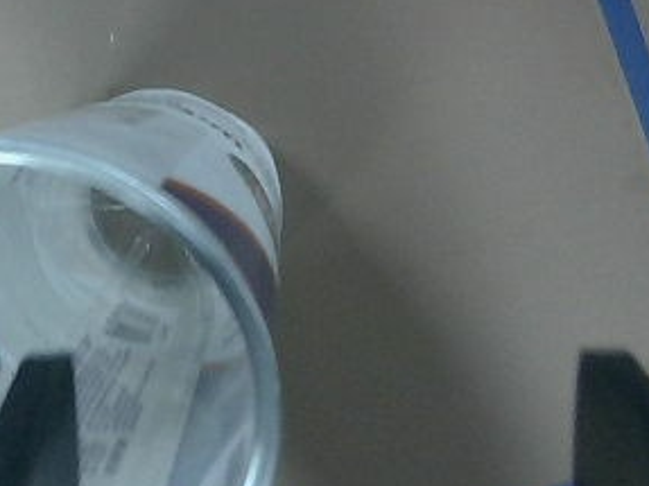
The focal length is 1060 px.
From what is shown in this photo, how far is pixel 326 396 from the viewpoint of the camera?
0.36 m

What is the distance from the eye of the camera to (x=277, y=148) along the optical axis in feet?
1.14

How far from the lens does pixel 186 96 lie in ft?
1.12

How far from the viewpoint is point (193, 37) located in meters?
0.34

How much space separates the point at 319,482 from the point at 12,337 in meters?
0.13

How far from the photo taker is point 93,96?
0.34m

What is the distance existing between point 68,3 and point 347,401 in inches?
6.37

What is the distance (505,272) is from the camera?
1.171ft

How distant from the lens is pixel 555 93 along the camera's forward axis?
34.7cm

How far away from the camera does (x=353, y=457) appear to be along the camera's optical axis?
36.6 centimetres

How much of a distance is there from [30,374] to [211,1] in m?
0.22

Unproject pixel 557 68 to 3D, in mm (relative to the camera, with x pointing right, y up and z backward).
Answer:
(75, 57, -346)

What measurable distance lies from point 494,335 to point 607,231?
0.165 ft

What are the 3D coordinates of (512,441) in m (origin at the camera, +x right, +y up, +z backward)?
(0.062, -0.066, -0.367)

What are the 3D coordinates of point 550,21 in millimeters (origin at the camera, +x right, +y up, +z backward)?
(73, 72, -343)

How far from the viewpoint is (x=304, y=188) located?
0.35 metres

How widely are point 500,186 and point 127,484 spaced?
0.590ft
